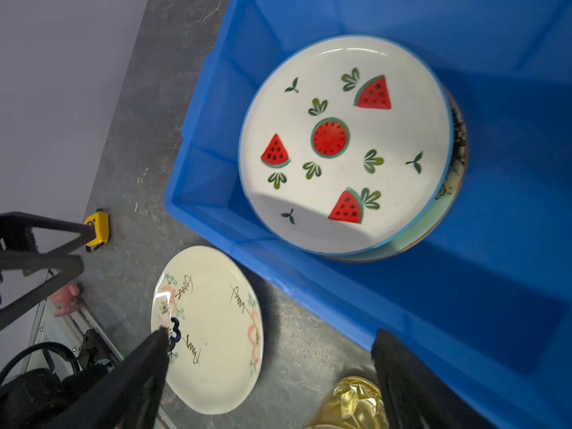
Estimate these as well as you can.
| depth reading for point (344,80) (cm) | 24.6 |
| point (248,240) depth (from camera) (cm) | 23.5 |
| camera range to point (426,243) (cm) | 23.4 |
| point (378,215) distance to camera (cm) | 23.0 |
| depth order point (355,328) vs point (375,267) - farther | point (375,267) |
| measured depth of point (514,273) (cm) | 20.9 |
